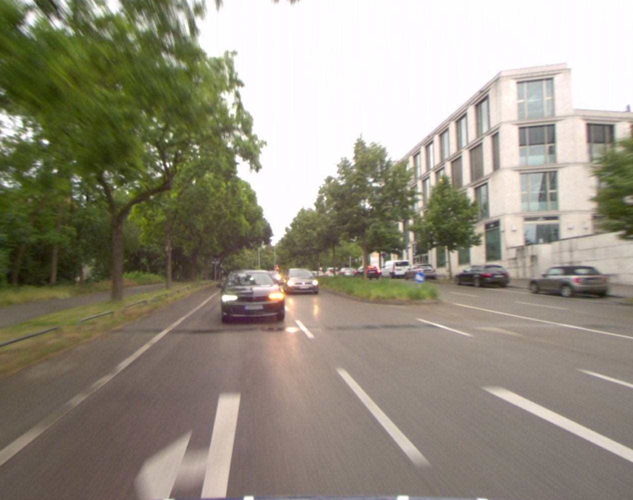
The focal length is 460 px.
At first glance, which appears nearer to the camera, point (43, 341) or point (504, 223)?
point (43, 341)

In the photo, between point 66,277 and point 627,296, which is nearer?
point 627,296

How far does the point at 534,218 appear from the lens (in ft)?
135

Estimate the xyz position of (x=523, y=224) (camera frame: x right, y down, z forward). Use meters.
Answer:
(16.67, -2.01, 41.24)

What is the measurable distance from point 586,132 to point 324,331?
127 feet

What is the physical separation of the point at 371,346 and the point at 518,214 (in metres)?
35.8

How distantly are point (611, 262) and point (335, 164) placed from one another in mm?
17910

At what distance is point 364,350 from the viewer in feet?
29.4

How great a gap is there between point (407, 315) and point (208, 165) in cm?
1491

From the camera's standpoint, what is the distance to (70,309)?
15.6 meters

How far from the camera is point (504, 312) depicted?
15.9 meters

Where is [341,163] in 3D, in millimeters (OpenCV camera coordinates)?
(1080, -4694, 25812)

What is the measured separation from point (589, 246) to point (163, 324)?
2908 cm

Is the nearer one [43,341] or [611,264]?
[43,341]

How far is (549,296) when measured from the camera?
23689 millimetres

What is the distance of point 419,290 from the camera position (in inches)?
684

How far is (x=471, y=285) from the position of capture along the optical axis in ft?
104

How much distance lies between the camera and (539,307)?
18410 mm

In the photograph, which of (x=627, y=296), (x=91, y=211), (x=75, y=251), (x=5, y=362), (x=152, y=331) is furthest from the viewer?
(x=91, y=211)

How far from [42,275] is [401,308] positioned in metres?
17.9

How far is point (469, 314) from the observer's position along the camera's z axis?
15.0 metres

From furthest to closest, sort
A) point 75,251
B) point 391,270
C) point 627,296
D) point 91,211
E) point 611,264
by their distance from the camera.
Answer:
1. point 391,270
2. point 611,264
3. point 91,211
4. point 75,251
5. point 627,296

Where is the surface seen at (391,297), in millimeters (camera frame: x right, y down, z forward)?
(2629, 1809, 17796)
